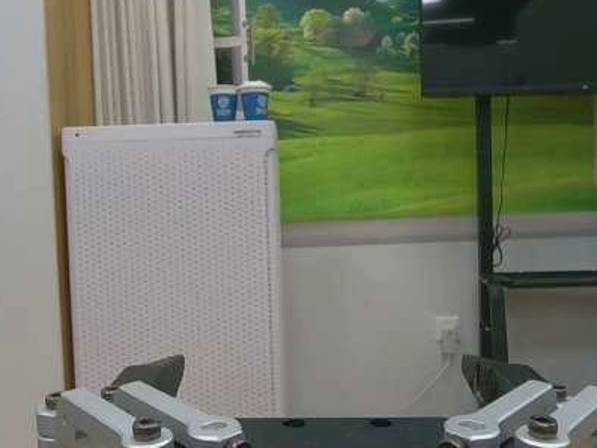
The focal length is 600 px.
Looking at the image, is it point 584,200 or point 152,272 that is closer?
point 152,272

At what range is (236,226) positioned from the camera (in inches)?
60.64

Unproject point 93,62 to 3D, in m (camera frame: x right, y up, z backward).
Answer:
(-0.641, 0.505, -1.854)

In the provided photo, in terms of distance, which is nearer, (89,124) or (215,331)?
(215,331)

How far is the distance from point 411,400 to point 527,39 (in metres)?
1.225

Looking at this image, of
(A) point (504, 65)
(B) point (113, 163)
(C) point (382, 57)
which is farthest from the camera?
(C) point (382, 57)

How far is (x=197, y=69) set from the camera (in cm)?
187.9

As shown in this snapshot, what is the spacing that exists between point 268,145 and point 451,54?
643 mm

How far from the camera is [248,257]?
5.066ft

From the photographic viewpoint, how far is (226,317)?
5.091ft

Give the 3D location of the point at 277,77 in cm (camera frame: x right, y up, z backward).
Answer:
(-7.2, 48.9, -199.5)

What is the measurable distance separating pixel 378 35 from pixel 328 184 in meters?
0.523

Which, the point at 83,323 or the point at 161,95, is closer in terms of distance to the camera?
the point at 83,323

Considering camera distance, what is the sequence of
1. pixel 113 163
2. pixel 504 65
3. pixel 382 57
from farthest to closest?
pixel 382 57
pixel 504 65
pixel 113 163

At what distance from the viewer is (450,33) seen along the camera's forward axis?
1.751 metres

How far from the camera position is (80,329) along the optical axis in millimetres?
1557

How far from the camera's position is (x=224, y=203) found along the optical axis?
153.8 centimetres

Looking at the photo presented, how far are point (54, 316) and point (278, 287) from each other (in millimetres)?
592

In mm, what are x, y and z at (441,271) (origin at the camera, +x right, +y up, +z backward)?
(486, -164, -2026)

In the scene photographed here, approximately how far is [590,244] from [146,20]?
163.7cm

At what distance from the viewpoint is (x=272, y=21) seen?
6.531 ft

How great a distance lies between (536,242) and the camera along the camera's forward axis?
202.0 centimetres

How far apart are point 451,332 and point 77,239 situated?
1.234m
